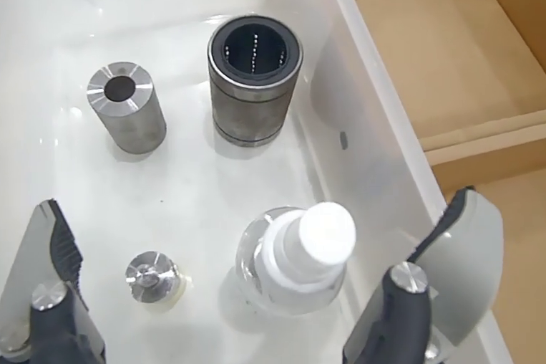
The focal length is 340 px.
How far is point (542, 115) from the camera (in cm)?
17.8
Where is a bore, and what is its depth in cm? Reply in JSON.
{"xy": [120, 89], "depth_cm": 19.9}
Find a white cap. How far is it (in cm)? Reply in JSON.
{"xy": [305, 261], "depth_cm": 8.3}
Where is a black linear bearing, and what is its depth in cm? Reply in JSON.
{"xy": [254, 79], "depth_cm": 17.6}
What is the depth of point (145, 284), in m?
0.162
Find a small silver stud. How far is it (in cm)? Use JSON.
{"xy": [152, 274], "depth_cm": 16.4}
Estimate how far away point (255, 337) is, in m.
0.200
